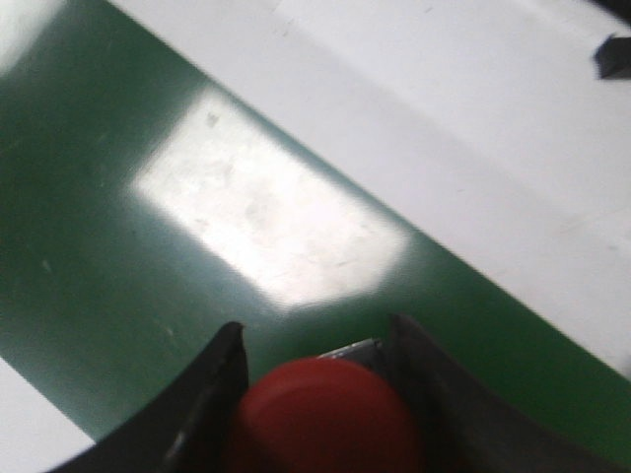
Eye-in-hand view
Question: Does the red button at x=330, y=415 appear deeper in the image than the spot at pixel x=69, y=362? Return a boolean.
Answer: False

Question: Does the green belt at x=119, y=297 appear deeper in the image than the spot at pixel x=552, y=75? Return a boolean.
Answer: False

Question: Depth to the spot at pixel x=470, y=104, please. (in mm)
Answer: Its depth is about 290 mm.

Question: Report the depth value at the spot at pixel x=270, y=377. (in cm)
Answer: Looks like 9.4 cm.

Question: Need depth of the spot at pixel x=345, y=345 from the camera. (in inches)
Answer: I'd say 7.8 in.

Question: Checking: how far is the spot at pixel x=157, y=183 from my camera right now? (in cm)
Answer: Maybe 21.4 cm.

